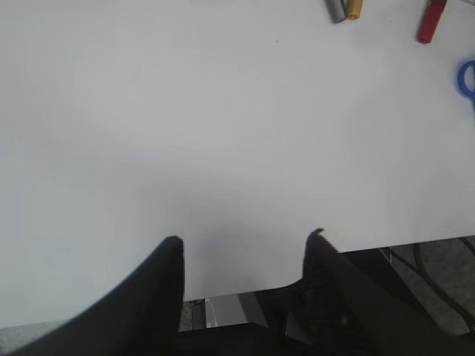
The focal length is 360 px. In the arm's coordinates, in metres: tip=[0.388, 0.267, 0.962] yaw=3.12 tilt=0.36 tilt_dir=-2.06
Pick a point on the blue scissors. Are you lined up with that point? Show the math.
Blue scissors: pixel (462, 84)
Going straight down, the gripper lands at: (202, 191)
Offset right in the picture: about 0.248 m
Offset up in the picture: about 0.100 m
Picture right, in the arm's axes = (cos(yaw), sin(yaw)) = (cos(3.12), sin(3.12)) = (-1.000, 0.022)
Picture up, in the arm's axes = (-sin(yaw), cos(yaw)) = (-0.022, -1.000)
Move = offset right * picture right + offset up * picture up = 0.248 * (-1.000, 0.022) + 0.100 * (-0.022, -1.000) = (-0.250, -0.095) m
Target = tip + move = (0.388, 0.267) + (-0.250, -0.095) = (0.138, 0.172) m
Length of the move = sqrt((-0.250)^2 + (-0.095)^2) = 0.267 m
Lined up (within 0.02 m)? 0.267 >= 0.02, so no
